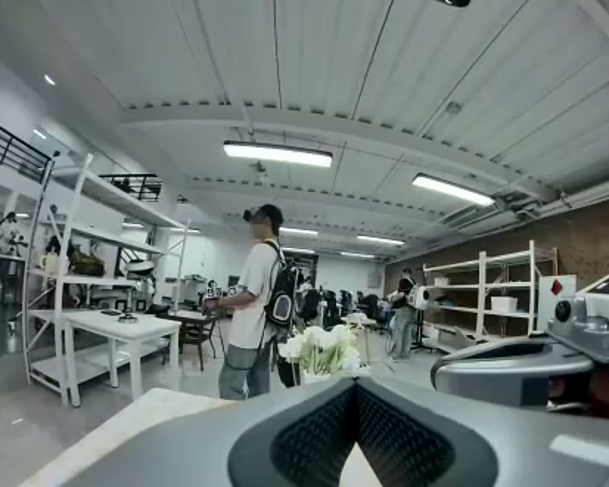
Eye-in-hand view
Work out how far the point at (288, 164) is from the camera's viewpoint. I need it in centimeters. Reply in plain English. The distance between the lens and the point at (288, 164) is 337.3 centimeters.
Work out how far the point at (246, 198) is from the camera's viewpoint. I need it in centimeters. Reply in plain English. The distance between the lens and the point at (246, 198) is 468.9 centimeters.
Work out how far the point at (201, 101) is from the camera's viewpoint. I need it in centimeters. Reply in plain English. The distance between the lens and the point at (201, 101) is 219.7 centimeters.
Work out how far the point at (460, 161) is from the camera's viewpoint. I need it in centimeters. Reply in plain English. The distance between the lens and the point at (460, 161) is 218.2 centimeters.
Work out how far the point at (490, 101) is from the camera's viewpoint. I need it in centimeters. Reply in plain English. The distance between the lens and the point at (490, 101) is 142.6 centimeters.
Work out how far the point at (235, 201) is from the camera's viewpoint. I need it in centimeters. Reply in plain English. The distance between the lens and the point at (235, 201) is 491.0 centimeters.
